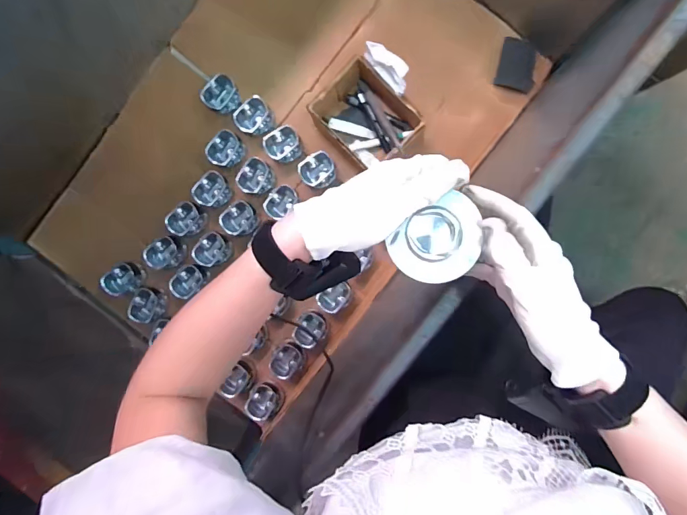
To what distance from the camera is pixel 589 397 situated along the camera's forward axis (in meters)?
0.282

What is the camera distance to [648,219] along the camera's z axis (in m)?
1.017

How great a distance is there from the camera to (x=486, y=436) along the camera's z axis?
0.339 metres

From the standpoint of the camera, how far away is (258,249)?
30.6cm

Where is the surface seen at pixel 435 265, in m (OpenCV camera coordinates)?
(0.071, 0.006, 0.292)

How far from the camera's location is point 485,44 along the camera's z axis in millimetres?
812

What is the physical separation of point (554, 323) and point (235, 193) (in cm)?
74.7

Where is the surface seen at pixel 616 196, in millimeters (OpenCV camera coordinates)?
(753, -168, 1032)

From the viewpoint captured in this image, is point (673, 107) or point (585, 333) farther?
point (673, 107)

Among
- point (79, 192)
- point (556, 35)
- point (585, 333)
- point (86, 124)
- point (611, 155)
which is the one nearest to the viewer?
point (585, 333)

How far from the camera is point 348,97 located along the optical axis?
2.700 feet

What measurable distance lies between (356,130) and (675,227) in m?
0.909

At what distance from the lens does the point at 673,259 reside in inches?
39.57

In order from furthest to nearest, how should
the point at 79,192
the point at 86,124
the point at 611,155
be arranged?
the point at 611,155, the point at 79,192, the point at 86,124

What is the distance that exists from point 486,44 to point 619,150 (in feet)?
1.696

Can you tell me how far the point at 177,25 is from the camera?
2.766 ft

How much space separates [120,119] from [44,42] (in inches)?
9.55

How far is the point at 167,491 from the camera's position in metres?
0.229

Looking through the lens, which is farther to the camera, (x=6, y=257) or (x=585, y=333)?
(x=6, y=257)

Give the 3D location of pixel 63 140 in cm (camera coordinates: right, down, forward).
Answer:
(-59.2, -24.8, 83.1)

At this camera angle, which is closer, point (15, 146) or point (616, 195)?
point (15, 146)

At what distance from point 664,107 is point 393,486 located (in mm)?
1200

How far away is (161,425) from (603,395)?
35.3 cm
